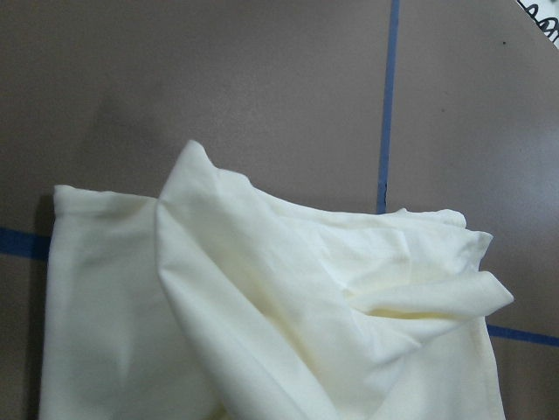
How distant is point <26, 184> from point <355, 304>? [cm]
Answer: 19.3 cm.
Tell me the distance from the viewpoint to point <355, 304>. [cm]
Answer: 26.0 cm.
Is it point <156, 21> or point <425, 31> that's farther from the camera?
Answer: Point <425, 31>.
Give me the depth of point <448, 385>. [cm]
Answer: 31.6 cm.
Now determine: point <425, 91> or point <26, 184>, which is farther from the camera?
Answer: Point <425, 91>.
